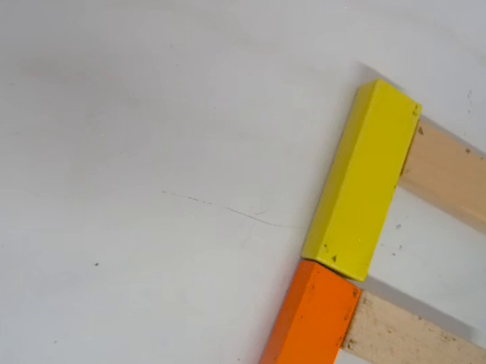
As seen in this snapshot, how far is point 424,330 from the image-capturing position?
244 mm

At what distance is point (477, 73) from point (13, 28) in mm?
248

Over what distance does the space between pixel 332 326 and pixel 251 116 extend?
0.327 feet

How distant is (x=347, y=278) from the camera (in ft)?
0.754

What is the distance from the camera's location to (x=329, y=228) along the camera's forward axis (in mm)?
223

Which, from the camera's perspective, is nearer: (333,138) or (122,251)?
(122,251)

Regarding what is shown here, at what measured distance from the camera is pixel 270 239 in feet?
0.742

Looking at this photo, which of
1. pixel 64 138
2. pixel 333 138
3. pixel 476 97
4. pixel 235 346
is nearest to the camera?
pixel 64 138

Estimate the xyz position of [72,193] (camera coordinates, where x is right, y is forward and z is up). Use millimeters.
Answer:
(-74, 187, -5)

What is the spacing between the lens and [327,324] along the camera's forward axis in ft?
0.721

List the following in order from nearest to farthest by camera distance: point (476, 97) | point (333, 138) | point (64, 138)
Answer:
1. point (64, 138)
2. point (333, 138)
3. point (476, 97)

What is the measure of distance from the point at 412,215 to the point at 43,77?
19.9 centimetres

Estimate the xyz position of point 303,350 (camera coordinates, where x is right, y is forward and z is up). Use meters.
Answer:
(0.026, 0.214, -0.073)

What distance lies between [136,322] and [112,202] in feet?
0.168

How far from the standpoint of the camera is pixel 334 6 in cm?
25.0

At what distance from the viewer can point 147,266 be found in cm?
19.9

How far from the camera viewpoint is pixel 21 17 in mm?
183

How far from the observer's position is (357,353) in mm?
226

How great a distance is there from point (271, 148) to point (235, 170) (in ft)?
0.072

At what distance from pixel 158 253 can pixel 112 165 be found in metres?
0.042

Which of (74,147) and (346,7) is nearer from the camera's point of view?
(74,147)

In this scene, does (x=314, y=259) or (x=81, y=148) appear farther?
(x=314, y=259)

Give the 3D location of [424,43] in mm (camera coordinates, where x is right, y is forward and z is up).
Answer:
(95, 273, 69)
